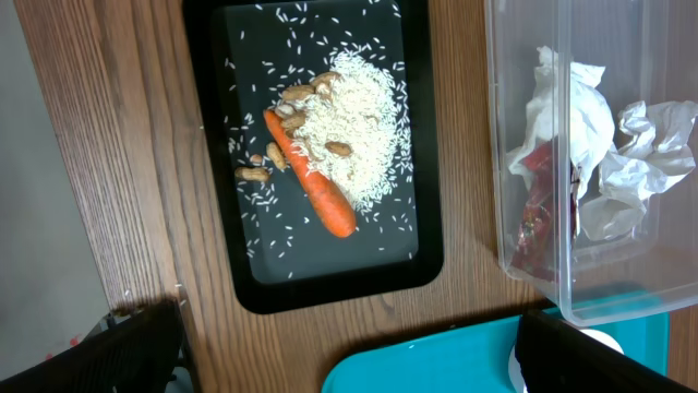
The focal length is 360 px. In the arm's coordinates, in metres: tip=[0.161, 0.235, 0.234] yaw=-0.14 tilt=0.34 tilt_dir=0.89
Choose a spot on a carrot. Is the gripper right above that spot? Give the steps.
Carrot: at (333, 209)
Spot straight below the gripper: (302, 192)
Gap right in the image ≈ 0.026 m
Gap up in the image ≈ -0.012 m
Image right, in the arm's axes = (cos(yaw), sin(yaw)) = (cos(-0.14), sin(-0.14)) = (0.990, -0.140)
Image up, in the arm's axes = (-sin(yaw), cos(yaw)) = (0.140, 0.990)
Move = gap right × image right + gap up × image up = 0.026 × (0.990, -0.140) + (-0.012) × (0.140, 0.990) = (0.024, -0.016) m
Goal = tip + move = (0.161, 0.235) + (0.024, -0.016) = (0.185, 0.219) m
Distance to move = √(0.024² + (-0.016)²) = 0.029 m
Lined up (within 0.02 m)? 0.029 ≥ 0.02, so no
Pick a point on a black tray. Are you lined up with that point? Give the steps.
Black tray: at (388, 260)
Spot straight below the gripper: (302, 192)
Gap right in the image ≈ 0.086 m
Gap up in the image ≈ -0.071 m
Image right, in the arm's axes = (cos(yaw), sin(yaw)) = (cos(-0.14), sin(-0.14)) = (0.990, -0.140)
Image up, in the arm's axes = (-sin(yaw), cos(yaw)) = (0.140, 0.990)
Move = gap right × image right + gap up × image up = 0.086 × (0.990, -0.140) + (-0.071) × (0.140, 0.990) = (0.075, -0.082) m
Goal = tip + move = (0.161, 0.235) + (0.075, -0.082) = (0.236, 0.153) m
Distance to move = √(0.075² + (-0.082)²) = 0.111 m
Lined up (within 0.02 m)? 0.111 ≥ 0.02, so no
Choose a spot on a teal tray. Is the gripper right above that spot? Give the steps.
Teal tray: at (454, 360)
Spot straight below the gripper: (302, 192)
Gap right in the image ≈ 0.166 m
Gap up in the image ≈ -0.191 m
Image right, in the arm's axes = (cos(yaw), sin(yaw)) = (cos(-0.14), sin(-0.14)) = (0.990, -0.140)
Image up, in the arm's axes = (-sin(yaw), cos(yaw)) = (0.140, 0.990)
Move = gap right × image right + gap up × image up = 0.166 × (0.990, -0.140) + (-0.191) × (0.140, 0.990) = (0.138, -0.212) m
Goal = tip + move = (0.161, 0.235) + (0.138, -0.212) = (0.299, 0.023) m
Distance to move = √(0.138² + (-0.212)²) = 0.253 m
Lined up (within 0.02 m)? 0.253 ≥ 0.02, so no
